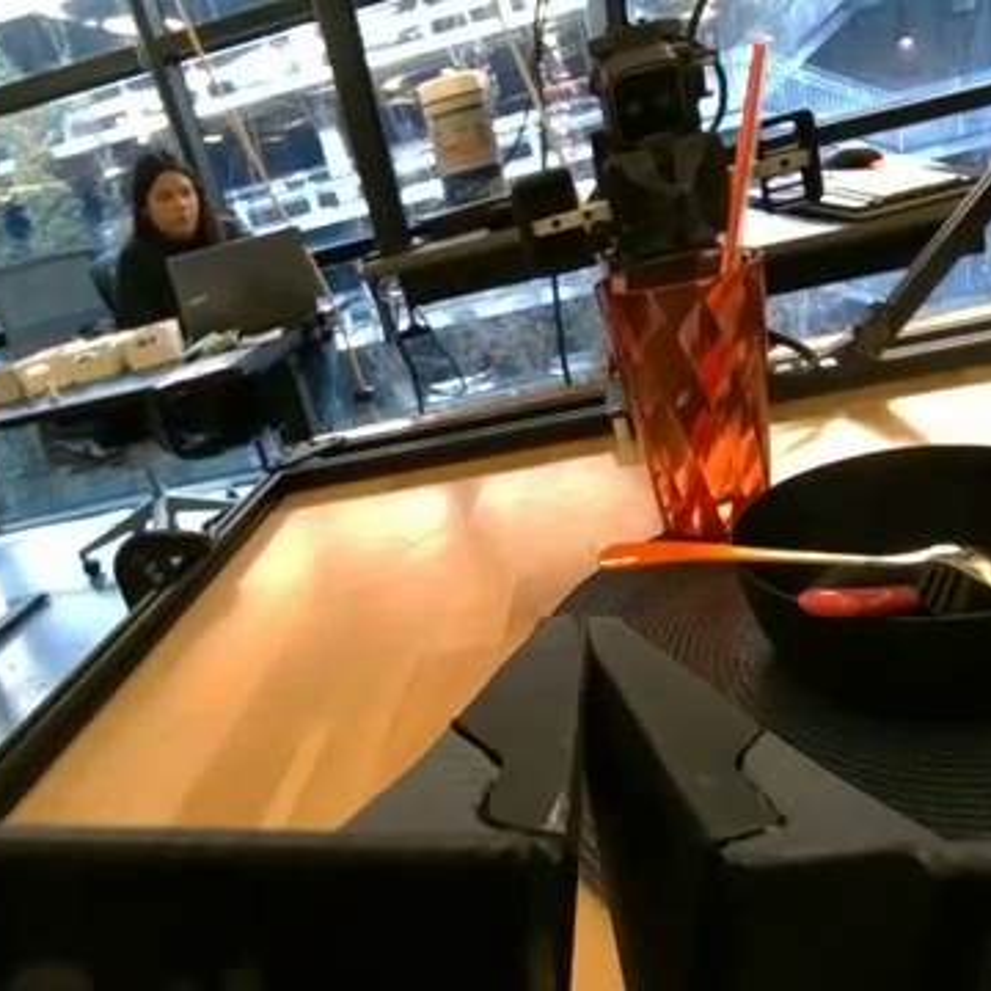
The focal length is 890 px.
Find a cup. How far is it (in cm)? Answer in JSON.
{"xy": [689, 331], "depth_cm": 46.6}
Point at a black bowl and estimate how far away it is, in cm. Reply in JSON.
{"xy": [989, 662], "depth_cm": 31.9}
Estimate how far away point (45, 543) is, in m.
3.52
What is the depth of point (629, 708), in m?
0.08
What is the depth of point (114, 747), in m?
0.49
